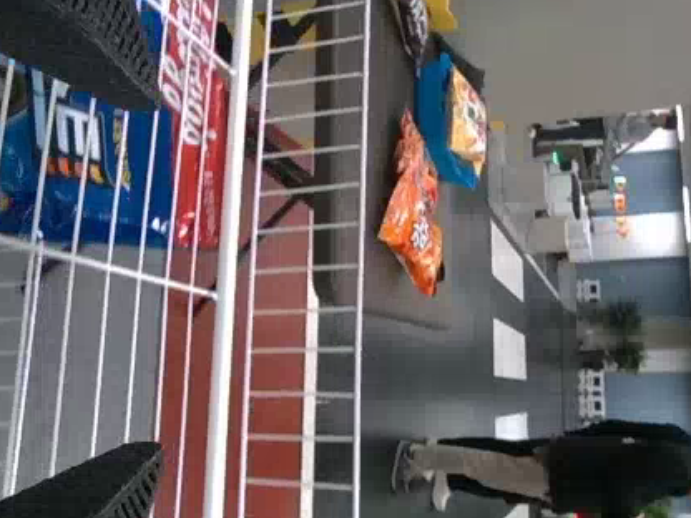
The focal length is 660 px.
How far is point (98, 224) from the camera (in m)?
0.398
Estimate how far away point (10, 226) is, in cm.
38.4
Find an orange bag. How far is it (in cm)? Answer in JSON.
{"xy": [411, 231], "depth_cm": 123.0}
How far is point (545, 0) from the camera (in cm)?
162.0
